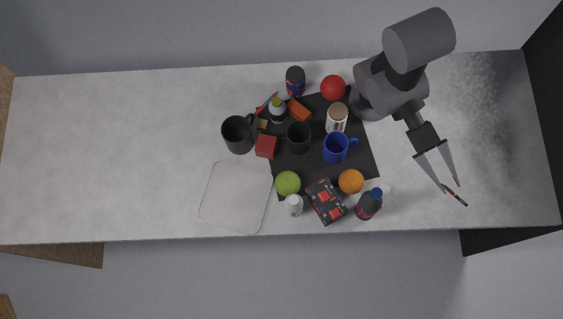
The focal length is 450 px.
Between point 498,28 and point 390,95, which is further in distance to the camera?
point 498,28

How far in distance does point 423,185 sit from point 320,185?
1.058ft

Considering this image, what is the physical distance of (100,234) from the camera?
1.37 metres

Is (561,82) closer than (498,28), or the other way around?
(561,82)

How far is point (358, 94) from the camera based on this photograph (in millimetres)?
1441

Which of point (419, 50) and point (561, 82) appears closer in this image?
point (419, 50)

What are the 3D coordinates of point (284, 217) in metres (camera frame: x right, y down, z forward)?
(0.009, 0.175, 1.367)

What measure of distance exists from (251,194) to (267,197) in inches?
1.96

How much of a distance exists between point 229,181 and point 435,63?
78.3 cm

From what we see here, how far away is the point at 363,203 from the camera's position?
1215 mm

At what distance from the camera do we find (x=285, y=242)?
7.188ft

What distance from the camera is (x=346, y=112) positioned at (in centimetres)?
131.2

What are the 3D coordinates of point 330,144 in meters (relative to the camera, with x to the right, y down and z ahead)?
(0.154, -0.047, 1.427)

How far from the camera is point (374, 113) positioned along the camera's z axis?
141.9 centimetres

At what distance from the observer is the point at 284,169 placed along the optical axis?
1.41m

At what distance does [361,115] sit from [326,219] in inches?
14.13

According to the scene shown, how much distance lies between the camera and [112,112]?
1497 mm
